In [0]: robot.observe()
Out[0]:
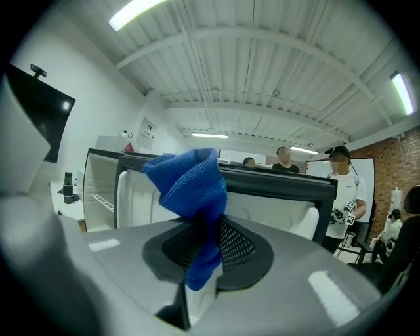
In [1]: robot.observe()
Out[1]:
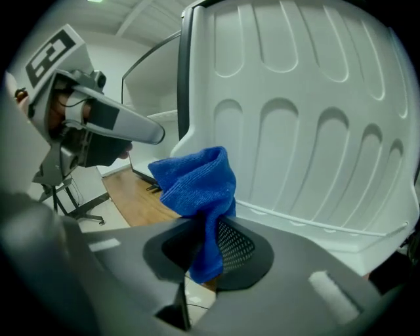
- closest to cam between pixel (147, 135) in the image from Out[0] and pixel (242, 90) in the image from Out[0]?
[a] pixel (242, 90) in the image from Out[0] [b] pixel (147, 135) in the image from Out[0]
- a
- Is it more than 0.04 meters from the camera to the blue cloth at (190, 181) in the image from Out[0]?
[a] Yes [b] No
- a
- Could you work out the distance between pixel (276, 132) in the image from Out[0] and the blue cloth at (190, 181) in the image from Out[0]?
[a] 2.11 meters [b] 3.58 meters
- b
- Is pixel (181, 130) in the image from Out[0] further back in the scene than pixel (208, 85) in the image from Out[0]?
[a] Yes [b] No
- a
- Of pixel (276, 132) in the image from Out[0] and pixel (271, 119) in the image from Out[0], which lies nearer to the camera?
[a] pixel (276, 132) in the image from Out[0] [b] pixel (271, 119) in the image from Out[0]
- b
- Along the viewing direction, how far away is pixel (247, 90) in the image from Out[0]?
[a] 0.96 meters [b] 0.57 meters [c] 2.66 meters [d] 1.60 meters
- d
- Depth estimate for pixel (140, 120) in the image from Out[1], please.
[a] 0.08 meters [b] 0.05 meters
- a
